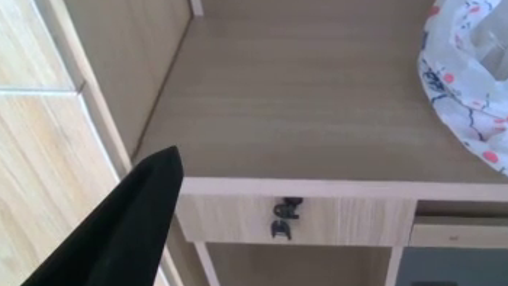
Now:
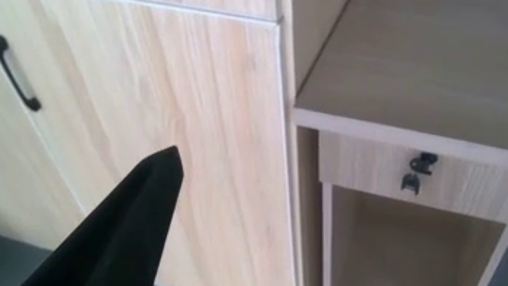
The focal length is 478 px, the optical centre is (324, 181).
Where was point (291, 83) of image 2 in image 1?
[119, 148]
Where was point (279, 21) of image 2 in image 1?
[80, 87]
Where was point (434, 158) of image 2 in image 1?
[299, 201]
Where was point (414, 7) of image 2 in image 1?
[256, 32]
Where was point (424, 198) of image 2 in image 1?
[301, 238]
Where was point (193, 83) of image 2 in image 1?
[3, 168]
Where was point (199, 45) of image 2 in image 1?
out of view
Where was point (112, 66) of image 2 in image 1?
out of view
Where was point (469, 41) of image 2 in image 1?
[318, 61]
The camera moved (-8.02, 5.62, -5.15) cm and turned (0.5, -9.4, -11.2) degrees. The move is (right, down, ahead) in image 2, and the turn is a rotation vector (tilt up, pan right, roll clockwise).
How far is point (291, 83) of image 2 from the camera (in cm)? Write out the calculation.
Match in image 1: (119, 148)
Lens distortion: small
With the camera's turn undone = (119, 148) rotated by (-0.5, 9.4, 11.2) degrees = (215, 124)
Parallax in x = 215 - 291 = -76 px
Pixels from centre = 215 - 324 = -109 px
Depth = (focal length * move right - pixels from centre * move ahead) / parallax = (478 * (-8.02) - (-109) * (-5.15)) / (-76) = (-3833.56 - 561.35) / (-76) = -4394.91 / (-76) = 57.8 cm
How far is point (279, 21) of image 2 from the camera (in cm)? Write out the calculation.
Match in image 1: (80, 87)
Lens distortion: small
With the camera's turn undone = (80, 87) rotated by (-0.5, 9.4, 11.2) degrees = (192, 62)
Parallax in x = 192 - 279 = -87 px
Pixels from centre = 192 - 324 = -132 px
Depth = (focal length * move right - pixels from centre * move ahead) / parallax = (478 * (-8.02) - (-132) * (-5.15)) / (-87) = (-3833.56 - 679.8) / (-87) = -4513.36 / (-87) = 51.9 cm
